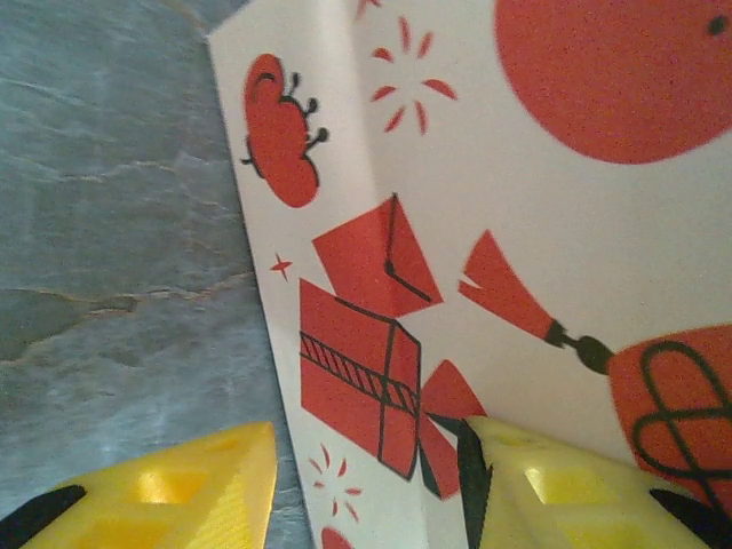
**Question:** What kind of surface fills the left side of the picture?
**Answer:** It is a grey, stone-like surface with veins running through it.

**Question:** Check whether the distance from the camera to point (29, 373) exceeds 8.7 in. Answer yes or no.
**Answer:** No.

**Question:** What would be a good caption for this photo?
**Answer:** A yellow two-fingered gripper hovers over white paper printed with red and black festive drawings on a grey stone-look surface.

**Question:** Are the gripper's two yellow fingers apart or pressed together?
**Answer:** The two yellow fingers are apart, with a gap between them.

